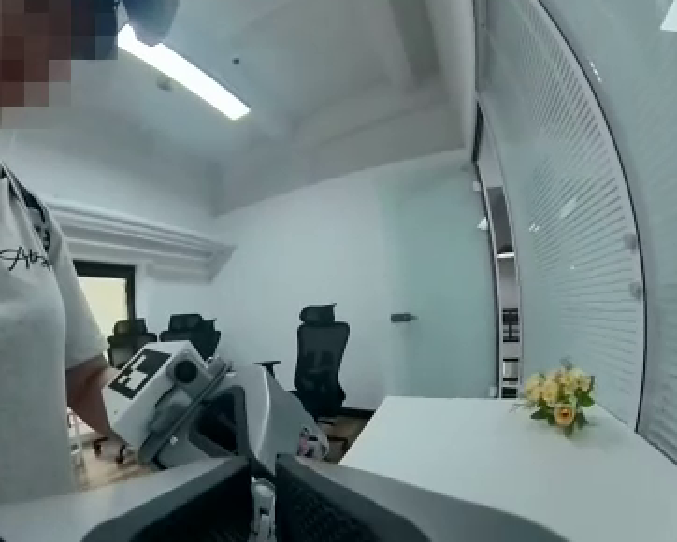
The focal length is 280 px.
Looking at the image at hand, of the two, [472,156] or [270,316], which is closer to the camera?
[472,156]

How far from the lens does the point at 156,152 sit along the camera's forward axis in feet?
8.932

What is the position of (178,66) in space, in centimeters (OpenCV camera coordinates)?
(-94.8, -140.8, 151.3)

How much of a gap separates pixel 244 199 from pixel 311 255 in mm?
1189

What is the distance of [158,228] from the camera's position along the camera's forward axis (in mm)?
2269

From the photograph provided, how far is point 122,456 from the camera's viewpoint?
154.4 centimetres

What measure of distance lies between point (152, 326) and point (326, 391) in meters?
1.994

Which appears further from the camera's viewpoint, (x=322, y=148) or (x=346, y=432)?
(x=322, y=148)

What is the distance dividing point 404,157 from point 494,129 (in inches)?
47.02

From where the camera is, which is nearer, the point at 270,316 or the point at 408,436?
the point at 408,436

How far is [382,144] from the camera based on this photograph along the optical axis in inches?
109.16

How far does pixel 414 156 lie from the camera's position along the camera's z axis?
2.648 meters

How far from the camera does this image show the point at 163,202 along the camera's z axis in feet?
9.073

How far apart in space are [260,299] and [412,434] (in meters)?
2.657

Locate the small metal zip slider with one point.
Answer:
(257, 520)

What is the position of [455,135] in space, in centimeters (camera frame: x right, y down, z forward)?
(108.1, -122.4, 253.5)

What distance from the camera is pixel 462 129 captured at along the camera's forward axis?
2421 mm

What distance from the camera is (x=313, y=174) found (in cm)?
299.6
